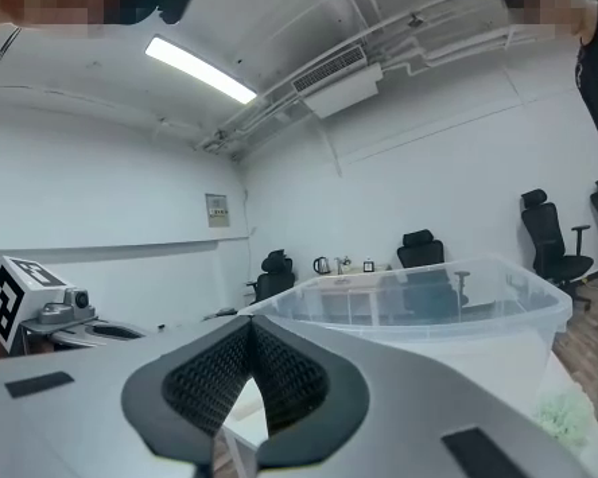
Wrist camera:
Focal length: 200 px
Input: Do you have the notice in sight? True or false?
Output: True
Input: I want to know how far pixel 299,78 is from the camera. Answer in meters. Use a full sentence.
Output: In camera coordinates, pixel 299,78 has a depth of 1.86 m.
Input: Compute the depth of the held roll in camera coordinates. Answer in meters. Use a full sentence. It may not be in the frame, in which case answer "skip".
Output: skip
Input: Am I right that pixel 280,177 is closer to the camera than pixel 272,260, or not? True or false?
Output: False
